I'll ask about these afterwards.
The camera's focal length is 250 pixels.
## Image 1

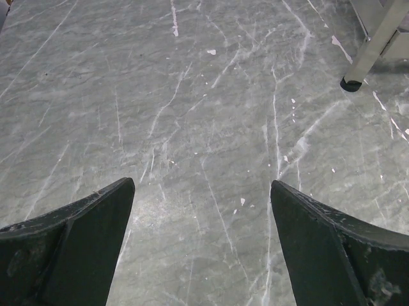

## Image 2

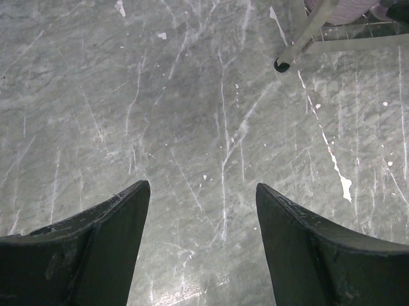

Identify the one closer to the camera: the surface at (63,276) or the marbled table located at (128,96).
the surface at (63,276)
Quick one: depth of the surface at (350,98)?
38.8 cm
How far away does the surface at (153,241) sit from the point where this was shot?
34.1 cm
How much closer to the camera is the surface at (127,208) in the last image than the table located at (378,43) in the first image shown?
14.1 cm
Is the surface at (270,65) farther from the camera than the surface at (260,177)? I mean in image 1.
yes
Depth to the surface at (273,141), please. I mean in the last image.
37.0 cm
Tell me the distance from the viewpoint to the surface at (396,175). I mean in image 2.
37.9 cm
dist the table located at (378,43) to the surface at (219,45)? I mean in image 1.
19.4 cm
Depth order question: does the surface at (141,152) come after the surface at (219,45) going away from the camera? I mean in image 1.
no
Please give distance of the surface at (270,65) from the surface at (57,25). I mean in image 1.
34.7 cm
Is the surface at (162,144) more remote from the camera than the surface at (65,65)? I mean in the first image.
no
